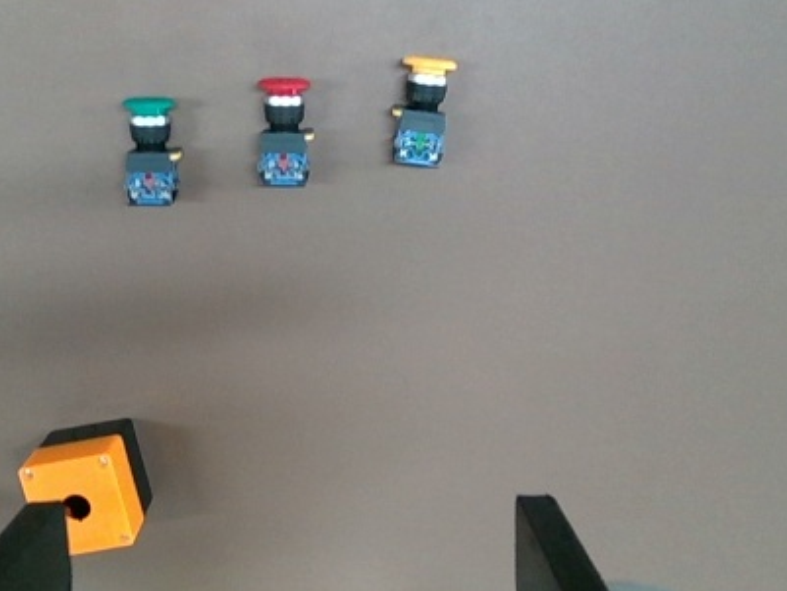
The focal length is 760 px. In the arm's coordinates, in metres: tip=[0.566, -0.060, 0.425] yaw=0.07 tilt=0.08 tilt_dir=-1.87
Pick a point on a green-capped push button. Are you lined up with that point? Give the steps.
Green-capped push button: at (152, 148)
Going straight down, the gripper lands at: (338, 205)
Gap right in the image ≈ -0.135 m
Gap up in the image ≈ 0.048 m
Image right, in the arm's axes = (cos(yaw), sin(yaw)) = (cos(0.07), sin(0.07)) = (0.998, 0.070)
Image up, in the arm's axes = (-sin(yaw), cos(yaw)) = (-0.070, 0.998)
Move = gap right × image right + gap up × image up = -0.135 × (0.998, 0.070) + 0.048 × (-0.070, 0.998) = (-0.138, 0.038) m
New position = tip + move = (0.566, -0.060) + (-0.138, 0.038) = (0.428, -0.022) m
Distance to move = √((-0.138)² + 0.038²) = 0.143 m
Lined up (within 0.02 m)? 0.143 ≥ 0.02, so no
